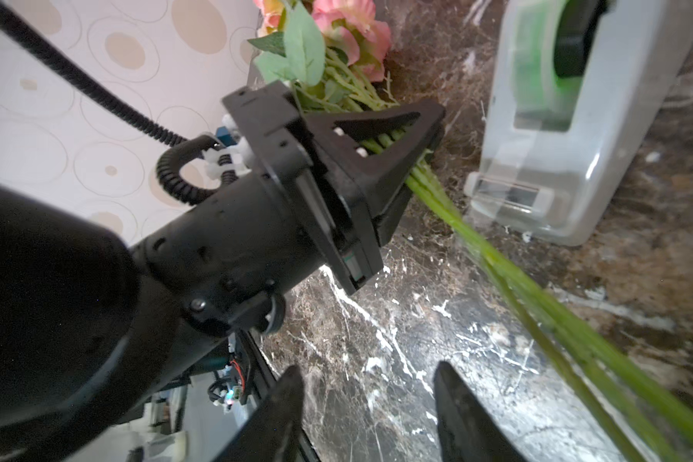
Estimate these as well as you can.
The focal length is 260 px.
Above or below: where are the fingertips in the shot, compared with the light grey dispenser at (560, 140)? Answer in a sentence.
In the shot, the fingertips are below the light grey dispenser at (560, 140).
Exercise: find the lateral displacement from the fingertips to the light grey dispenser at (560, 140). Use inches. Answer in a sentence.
Measured left/right from the fingertips, the light grey dispenser at (560, 140) sits 3.1 inches to the right.
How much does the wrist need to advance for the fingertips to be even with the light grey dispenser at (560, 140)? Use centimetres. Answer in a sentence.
In the gripper's forward direction, the gap from the tips to the light grey dispenser at (560, 140) measures 5.1 centimetres.
